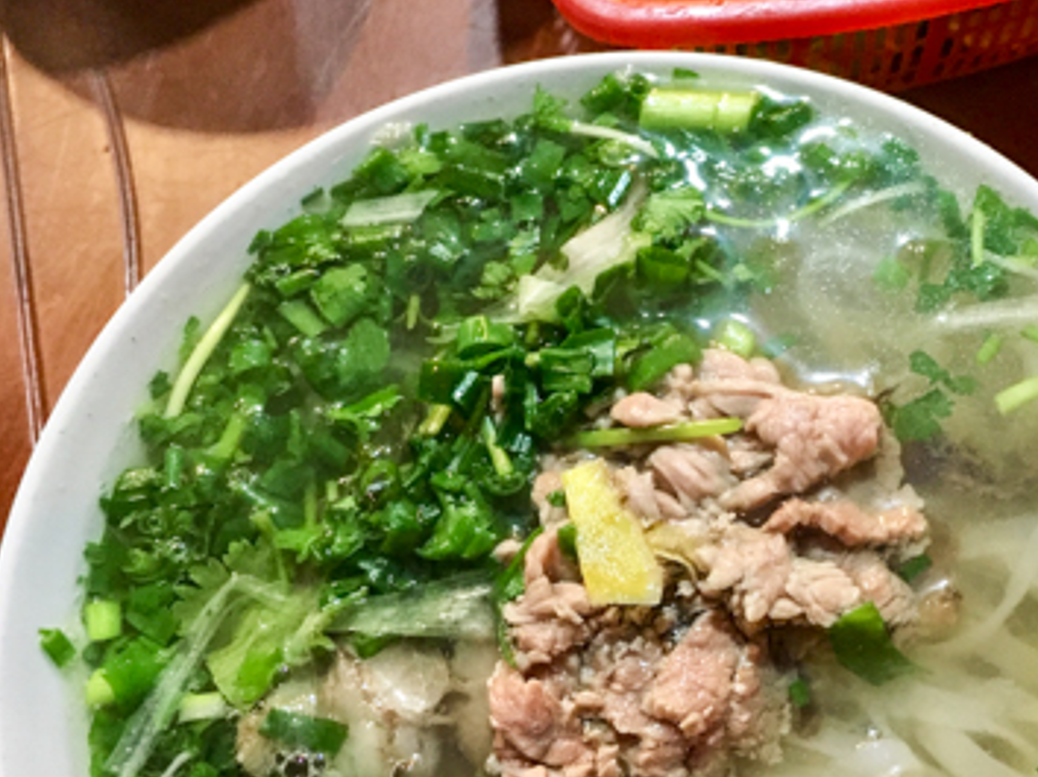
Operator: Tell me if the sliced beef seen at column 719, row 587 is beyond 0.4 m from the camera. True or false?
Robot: False.
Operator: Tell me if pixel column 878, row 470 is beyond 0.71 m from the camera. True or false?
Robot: False.
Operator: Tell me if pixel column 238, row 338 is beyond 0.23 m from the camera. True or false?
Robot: True.
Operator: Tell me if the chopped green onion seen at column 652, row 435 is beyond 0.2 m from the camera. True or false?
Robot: True.
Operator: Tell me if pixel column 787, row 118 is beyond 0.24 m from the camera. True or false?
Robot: True.
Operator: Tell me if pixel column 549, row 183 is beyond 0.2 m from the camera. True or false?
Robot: True.
